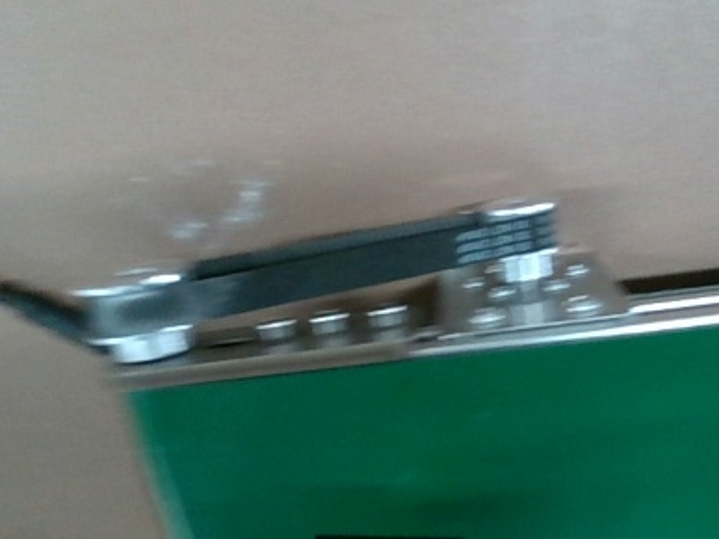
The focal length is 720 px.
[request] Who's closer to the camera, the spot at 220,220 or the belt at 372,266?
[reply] the belt at 372,266
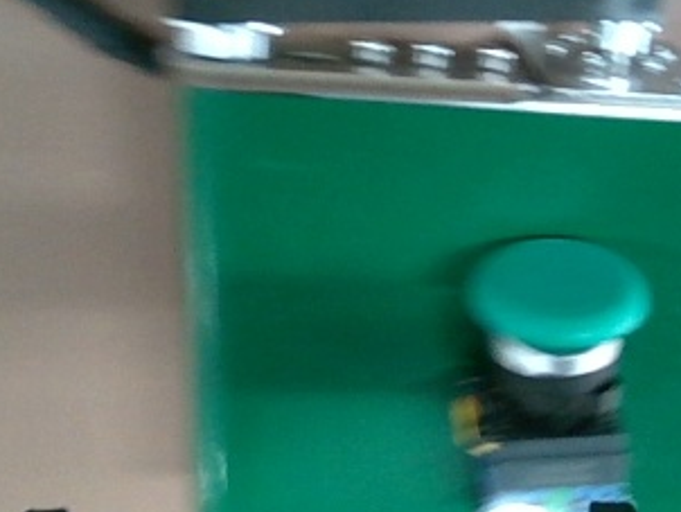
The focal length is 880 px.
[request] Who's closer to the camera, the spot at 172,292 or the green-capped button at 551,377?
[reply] the green-capped button at 551,377
